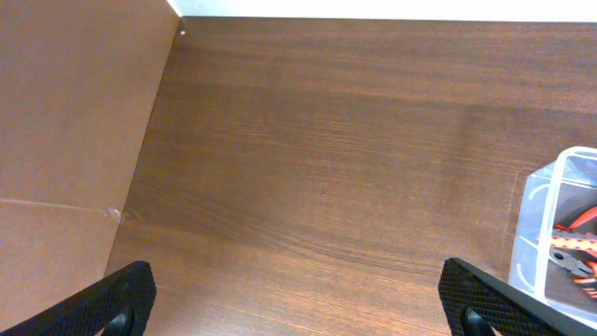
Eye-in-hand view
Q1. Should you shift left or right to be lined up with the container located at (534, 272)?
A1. right

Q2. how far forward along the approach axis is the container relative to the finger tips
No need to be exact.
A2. around 17 centimeters

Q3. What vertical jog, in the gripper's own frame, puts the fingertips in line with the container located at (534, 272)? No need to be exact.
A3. down: 17 centimeters

